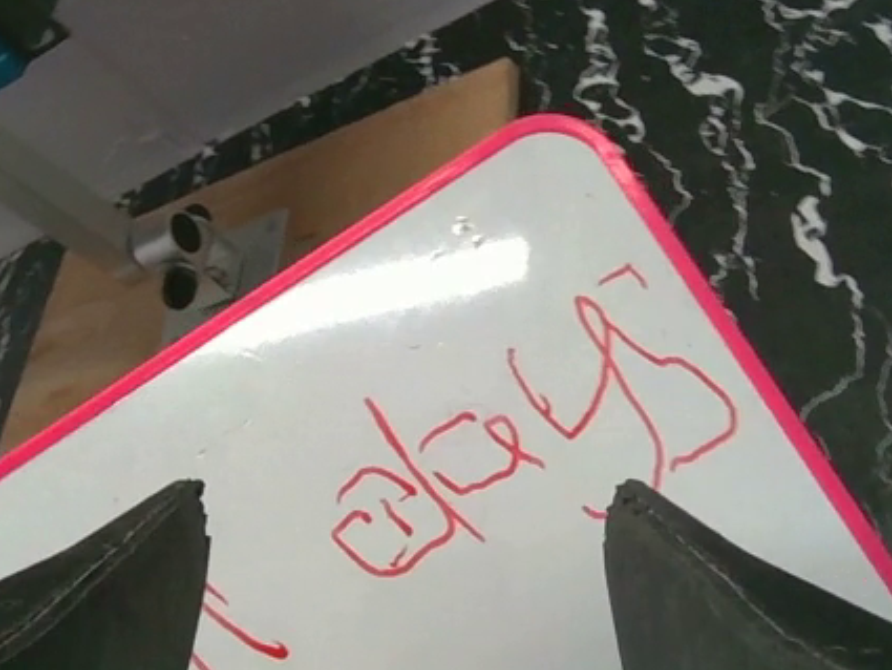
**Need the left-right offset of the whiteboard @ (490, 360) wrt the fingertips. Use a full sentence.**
The side offset from the fingertips to the whiteboard @ (490, 360) works out to 3.2 centimeters right.

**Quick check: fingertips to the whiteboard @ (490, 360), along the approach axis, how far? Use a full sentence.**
The forward offset of the whiteboard @ (490, 360) from the gripper's fingertips along the gripper's pointing direction is 10.5 centimeters.

